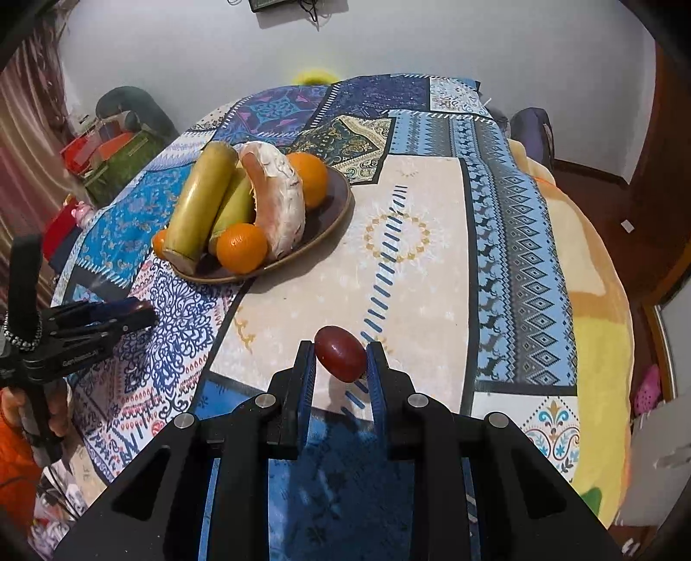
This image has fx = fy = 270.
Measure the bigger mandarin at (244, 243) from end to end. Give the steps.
Actual size ≈ 3.7 cm
Edge pixels: (226, 269), (257, 226)
Size in pixels = √((257 − 226)² + (269 − 226)²) = 53 px
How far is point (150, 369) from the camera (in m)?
0.176
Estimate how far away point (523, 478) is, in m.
0.041
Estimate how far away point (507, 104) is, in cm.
89.9
